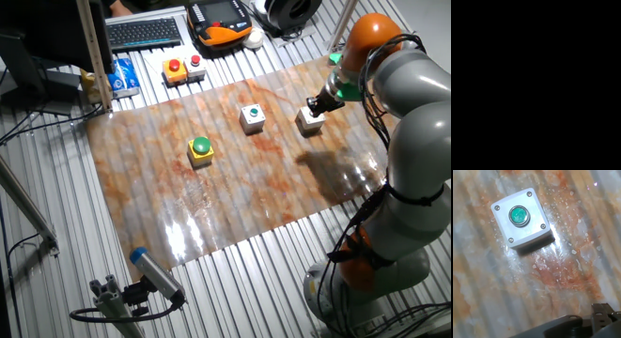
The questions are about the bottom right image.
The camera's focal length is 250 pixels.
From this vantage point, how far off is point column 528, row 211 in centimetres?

Maybe 36.5 cm.

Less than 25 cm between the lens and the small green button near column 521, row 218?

no

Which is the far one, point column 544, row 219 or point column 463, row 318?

My answer is point column 463, row 318.

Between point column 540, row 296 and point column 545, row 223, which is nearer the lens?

That would be point column 545, row 223.

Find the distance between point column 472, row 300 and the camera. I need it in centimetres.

Somewhere near 44.1 cm.

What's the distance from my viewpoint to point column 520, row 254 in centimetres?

Roughly 43.8 cm.

